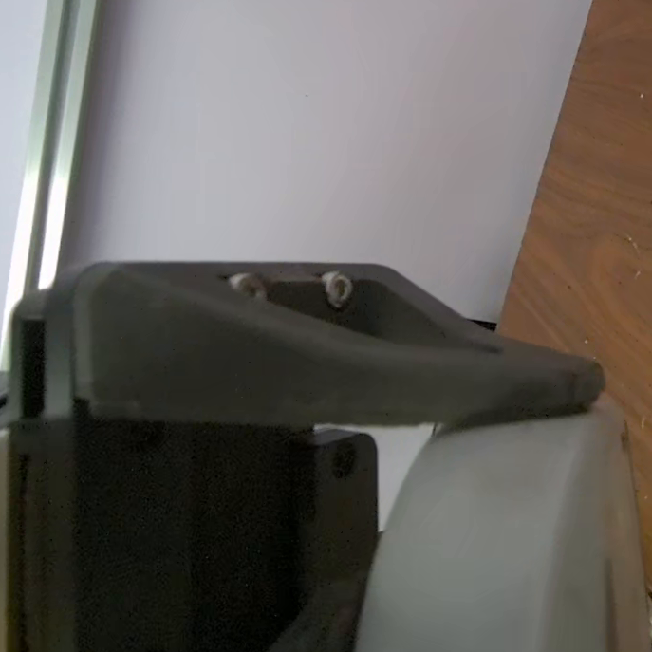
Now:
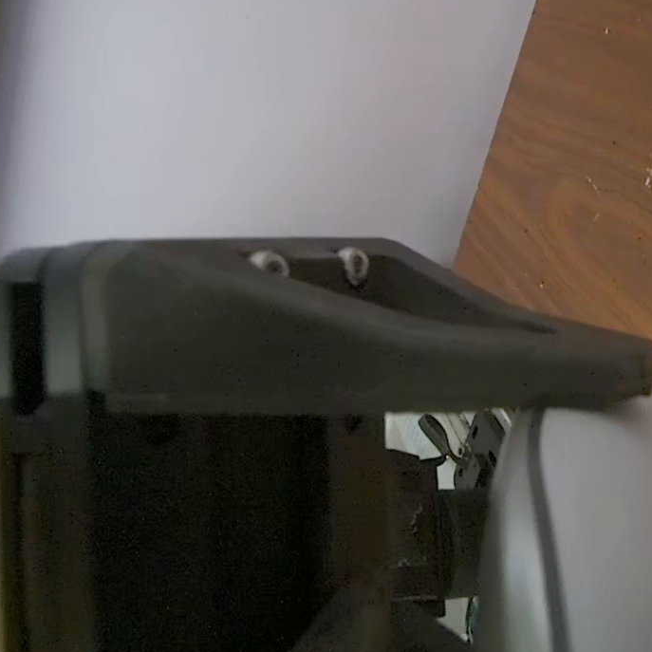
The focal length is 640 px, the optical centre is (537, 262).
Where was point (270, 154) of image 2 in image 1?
[326, 220]
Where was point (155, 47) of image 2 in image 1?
[223, 128]
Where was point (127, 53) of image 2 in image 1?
[199, 134]
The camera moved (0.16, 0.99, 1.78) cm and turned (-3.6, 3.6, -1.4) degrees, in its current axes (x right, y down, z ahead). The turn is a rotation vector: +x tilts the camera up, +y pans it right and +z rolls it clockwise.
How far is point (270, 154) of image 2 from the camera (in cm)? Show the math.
Same point in image 1: (326, 220)
Lens distortion: small, but non-square pixels can throw off triangulation
Depth by eye ~ 54.8 cm
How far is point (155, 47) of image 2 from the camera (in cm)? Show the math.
Same point in image 1: (223, 128)
Lens distortion: small, but non-square pixels can throw off triangulation
Depth by eye ~ 48.5 cm
